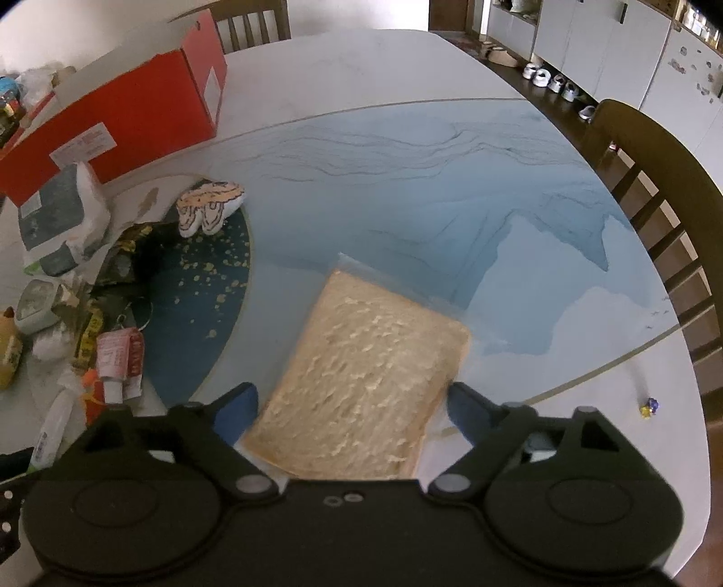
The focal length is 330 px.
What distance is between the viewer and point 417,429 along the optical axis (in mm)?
132

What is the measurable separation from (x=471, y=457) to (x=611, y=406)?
0.529ft

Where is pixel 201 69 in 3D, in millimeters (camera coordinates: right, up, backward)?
(-151, 237, -245)

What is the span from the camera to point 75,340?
0.179 meters

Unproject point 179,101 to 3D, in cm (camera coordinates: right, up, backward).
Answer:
(-16.0, 19.0, -23.5)

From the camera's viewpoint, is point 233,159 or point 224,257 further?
point 233,159

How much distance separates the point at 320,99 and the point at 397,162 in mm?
136

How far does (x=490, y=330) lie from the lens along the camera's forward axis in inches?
7.21

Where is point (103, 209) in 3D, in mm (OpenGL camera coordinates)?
(-221, 88, -228)

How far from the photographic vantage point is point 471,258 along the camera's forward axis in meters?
0.205

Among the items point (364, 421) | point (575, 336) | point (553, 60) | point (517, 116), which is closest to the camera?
point (364, 421)

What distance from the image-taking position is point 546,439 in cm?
7.4

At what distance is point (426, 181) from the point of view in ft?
0.779

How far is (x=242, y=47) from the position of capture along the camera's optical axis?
836 millimetres

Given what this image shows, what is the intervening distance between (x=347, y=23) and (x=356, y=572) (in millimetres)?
1328

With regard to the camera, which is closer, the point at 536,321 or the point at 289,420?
the point at 289,420

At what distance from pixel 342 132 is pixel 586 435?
0.943ft

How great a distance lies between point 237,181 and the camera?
0.252m

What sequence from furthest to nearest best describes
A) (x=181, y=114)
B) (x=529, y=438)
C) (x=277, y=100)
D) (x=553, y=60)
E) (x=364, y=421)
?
(x=553, y=60) > (x=277, y=100) > (x=181, y=114) > (x=364, y=421) > (x=529, y=438)

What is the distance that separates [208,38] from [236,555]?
0.459m

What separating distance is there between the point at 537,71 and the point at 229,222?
251.0cm

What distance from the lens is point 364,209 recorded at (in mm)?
228

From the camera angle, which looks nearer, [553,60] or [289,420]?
[289,420]
